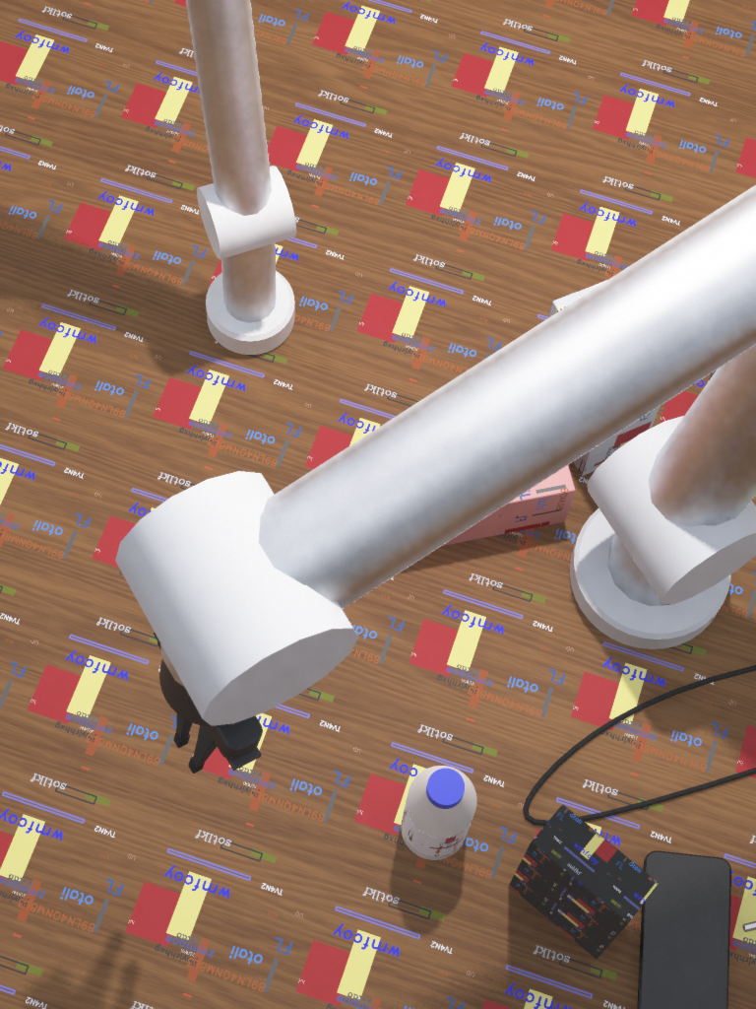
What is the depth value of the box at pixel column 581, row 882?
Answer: Roughly 143 centimeters.
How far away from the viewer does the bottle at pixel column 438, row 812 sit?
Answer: Roughly 149 centimeters.
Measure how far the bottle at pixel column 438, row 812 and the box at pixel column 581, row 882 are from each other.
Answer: Roughly 13 centimeters.
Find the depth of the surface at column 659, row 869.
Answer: Roughly 159 centimeters.
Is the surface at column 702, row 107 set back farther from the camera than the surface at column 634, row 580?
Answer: Yes.
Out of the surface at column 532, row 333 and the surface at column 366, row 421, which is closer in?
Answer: The surface at column 532, row 333.
